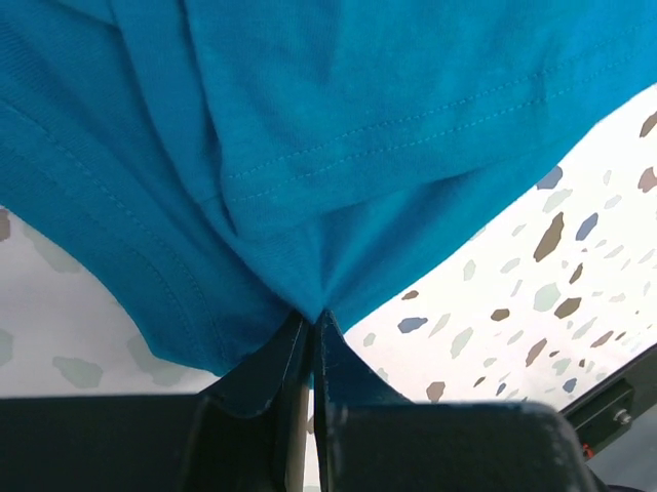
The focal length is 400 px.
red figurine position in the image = Not in the image
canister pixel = No canister visible
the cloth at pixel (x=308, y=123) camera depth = 12.2 centimetres
